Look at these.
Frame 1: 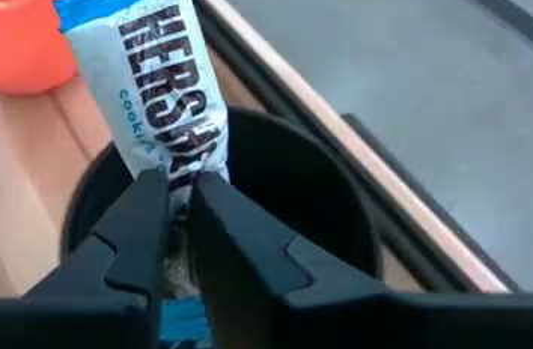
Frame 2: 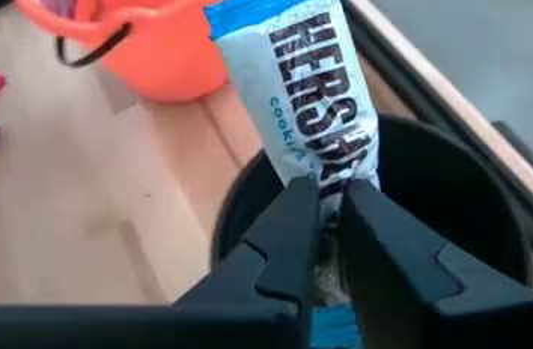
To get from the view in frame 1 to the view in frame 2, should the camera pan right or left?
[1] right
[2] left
2
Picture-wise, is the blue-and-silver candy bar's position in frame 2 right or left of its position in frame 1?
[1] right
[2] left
1
